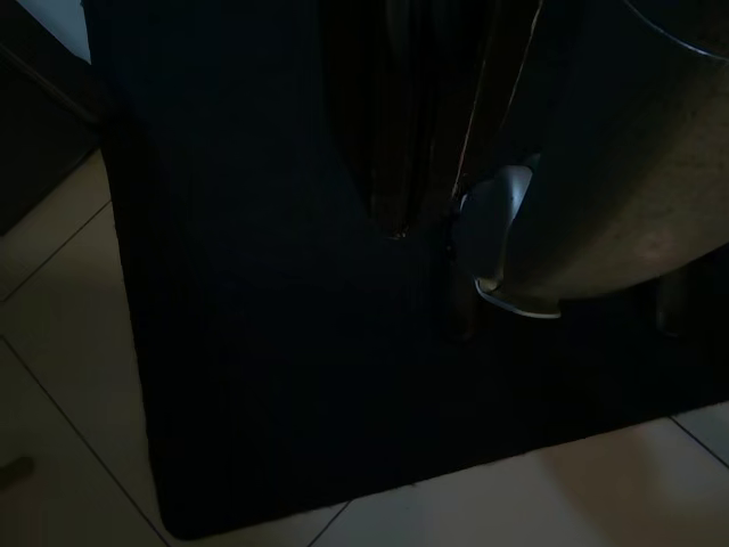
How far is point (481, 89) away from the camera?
0.066 metres

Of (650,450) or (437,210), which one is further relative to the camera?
(650,450)

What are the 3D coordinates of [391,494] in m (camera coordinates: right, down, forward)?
(0.034, 0.285, 0.595)

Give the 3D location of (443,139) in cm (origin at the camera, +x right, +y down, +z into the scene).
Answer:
(1.2, -2.2, 7.1)

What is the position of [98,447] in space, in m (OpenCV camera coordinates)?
(-0.397, 0.249, 0.659)

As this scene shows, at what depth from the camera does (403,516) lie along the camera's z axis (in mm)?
586

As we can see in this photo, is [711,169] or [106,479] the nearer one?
[711,169]

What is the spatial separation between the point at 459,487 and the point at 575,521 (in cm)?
14.7

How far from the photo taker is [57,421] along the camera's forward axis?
2.207ft

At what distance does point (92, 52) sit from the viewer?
0.803 metres

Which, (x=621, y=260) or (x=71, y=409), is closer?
(x=621, y=260)

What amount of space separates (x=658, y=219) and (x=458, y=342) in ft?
1.493

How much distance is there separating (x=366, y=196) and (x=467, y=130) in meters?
0.023

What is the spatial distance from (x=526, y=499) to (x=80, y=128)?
0.861m

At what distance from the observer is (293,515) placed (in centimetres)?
60.7

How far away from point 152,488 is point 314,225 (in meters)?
0.449

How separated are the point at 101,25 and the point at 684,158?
3.232ft

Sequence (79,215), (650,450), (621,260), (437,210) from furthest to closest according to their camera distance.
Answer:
(79,215) > (650,450) > (621,260) > (437,210)

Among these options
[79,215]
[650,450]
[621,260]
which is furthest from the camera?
[79,215]

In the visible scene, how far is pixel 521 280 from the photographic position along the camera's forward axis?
0.288 metres

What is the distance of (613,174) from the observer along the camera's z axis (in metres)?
0.171

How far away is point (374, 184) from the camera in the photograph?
3.19 inches

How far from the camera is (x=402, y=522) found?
23.04 inches
